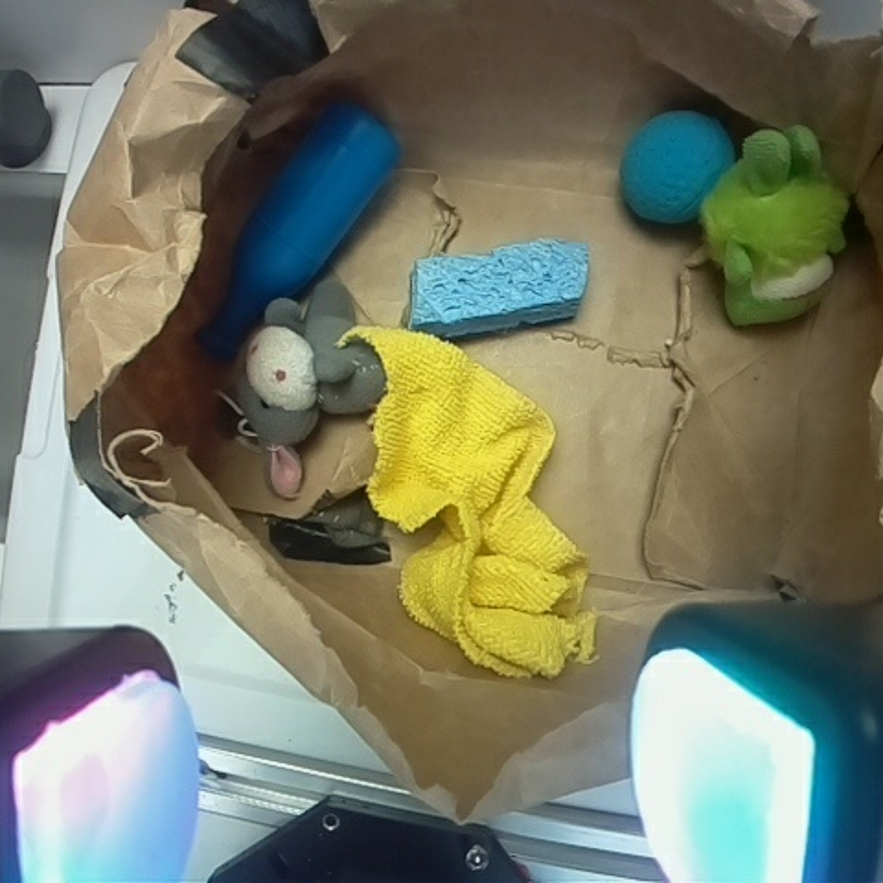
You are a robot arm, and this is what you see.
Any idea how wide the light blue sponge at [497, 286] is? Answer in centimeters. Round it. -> It measures about 3 cm.
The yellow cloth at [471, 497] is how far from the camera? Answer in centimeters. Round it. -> Somewhere near 22 cm.
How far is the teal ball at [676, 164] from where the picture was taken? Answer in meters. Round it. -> About 0.21 m.
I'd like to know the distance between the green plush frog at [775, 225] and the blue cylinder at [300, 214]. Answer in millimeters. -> Straight line: 163 mm.
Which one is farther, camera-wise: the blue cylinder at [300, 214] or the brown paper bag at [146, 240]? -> It would be the blue cylinder.
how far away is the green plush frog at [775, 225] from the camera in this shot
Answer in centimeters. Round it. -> Estimated at 19 cm.
